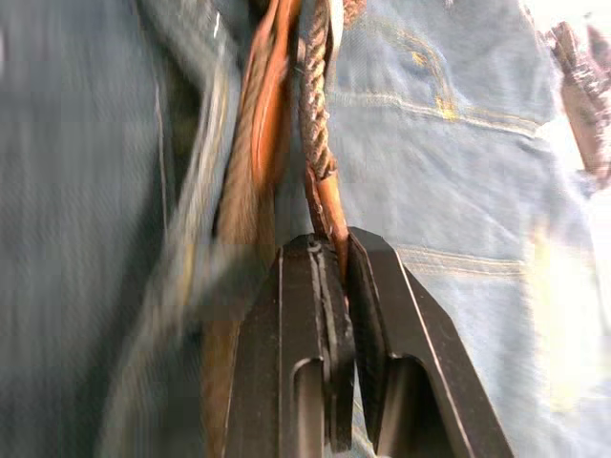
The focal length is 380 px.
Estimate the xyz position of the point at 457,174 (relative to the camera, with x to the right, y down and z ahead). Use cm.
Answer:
(8.6, -3.1, 21.1)

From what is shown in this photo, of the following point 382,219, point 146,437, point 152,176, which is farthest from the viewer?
point 382,219

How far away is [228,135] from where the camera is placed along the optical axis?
0.104 metres

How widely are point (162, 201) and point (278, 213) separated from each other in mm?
33

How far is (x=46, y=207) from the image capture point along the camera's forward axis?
9.7cm

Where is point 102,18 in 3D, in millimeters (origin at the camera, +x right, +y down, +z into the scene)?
(-63, -65, 115)

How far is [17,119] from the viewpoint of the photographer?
0.099 meters

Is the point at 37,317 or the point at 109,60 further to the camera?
the point at 109,60

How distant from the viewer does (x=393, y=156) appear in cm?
17.9

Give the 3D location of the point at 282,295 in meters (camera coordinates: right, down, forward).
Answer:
(-0.004, 0.012, 0.068)

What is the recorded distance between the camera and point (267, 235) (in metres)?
0.104

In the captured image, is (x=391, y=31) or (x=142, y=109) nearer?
(x=142, y=109)

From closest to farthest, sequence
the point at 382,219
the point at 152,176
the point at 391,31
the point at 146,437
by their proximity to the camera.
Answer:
the point at 146,437 < the point at 152,176 < the point at 382,219 < the point at 391,31

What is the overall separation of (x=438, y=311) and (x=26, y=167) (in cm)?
10.6

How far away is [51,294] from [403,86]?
182mm

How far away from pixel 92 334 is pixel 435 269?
0.143 metres

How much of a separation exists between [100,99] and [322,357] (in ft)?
0.329

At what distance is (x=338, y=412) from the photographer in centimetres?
6.4

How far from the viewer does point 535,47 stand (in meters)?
0.265

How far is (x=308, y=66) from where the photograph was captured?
0.103m

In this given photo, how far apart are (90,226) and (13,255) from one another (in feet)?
0.058

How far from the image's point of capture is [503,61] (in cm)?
25.9
